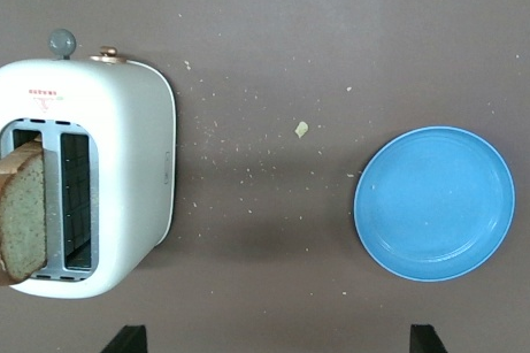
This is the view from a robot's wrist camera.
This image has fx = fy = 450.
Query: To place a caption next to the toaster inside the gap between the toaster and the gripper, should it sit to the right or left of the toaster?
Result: Right
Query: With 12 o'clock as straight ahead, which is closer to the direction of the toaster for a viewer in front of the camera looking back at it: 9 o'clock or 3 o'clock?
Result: 3 o'clock
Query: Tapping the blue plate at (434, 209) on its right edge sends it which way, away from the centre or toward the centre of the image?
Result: Toward the centre
